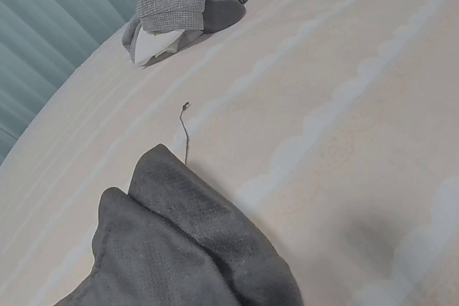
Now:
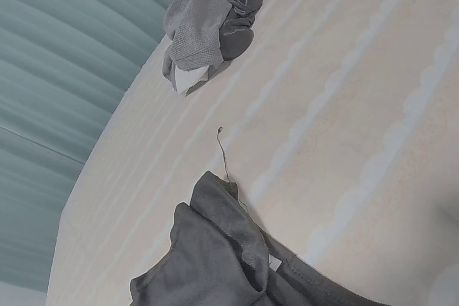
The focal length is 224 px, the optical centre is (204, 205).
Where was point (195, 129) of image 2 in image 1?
[149, 105]
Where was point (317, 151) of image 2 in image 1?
[356, 157]
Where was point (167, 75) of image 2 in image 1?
[127, 44]
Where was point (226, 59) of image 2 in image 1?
[206, 31]
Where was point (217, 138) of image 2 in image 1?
[179, 117]
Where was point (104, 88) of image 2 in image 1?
[57, 60]
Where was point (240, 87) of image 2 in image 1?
[222, 59]
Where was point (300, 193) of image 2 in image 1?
[329, 223]
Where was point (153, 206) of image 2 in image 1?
[73, 204]
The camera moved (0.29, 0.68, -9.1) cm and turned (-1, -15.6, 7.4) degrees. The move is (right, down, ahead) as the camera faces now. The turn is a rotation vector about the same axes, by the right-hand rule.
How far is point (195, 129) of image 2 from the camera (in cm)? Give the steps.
Same point in image 1: (149, 105)
Lens distortion: too large to triangulate
Depth by eye ≈ 31.8 cm
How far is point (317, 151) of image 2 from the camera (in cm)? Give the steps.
Same point in image 1: (356, 157)
Lens distortion: too large to triangulate
Depth by eye ≈ 16.1 cm
